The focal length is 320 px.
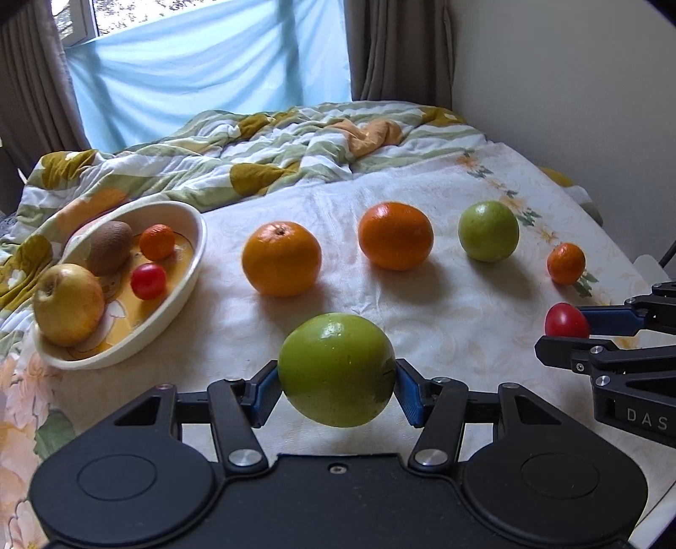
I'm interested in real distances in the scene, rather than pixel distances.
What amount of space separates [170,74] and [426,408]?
1566 millimetres

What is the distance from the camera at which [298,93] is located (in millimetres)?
1244

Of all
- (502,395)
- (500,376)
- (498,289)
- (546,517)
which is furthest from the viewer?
(498,289)

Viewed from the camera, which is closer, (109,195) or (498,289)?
(498,289)

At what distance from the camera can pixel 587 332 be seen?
142 millimetres

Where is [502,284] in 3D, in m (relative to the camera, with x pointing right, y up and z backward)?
(0.131, 0.009, -0.228)

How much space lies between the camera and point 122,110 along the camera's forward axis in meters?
1.024

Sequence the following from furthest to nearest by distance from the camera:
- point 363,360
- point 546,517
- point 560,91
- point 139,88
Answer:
point 139,88 → point 560,91 → point 363,360 → point 546,517

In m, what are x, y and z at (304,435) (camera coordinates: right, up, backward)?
(-0.019, -0.079, -0.165)

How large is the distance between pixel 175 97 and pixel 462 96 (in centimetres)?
126.0

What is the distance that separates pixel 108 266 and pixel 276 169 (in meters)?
0.495

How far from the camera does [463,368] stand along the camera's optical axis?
185 mm

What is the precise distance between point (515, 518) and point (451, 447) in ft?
0.089

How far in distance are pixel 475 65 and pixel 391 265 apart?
3.895 ft

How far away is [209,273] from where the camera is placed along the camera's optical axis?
9.98 inches

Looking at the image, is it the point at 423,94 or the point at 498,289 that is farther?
the point at 423,94

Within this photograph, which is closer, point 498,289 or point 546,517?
point 546,517

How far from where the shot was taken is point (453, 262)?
0.245 metres

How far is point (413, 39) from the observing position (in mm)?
986

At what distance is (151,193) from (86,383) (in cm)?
70.6

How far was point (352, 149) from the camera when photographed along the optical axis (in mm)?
751

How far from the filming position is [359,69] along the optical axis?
1.107 m

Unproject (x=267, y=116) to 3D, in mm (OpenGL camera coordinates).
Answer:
(-263, 663, -1013)
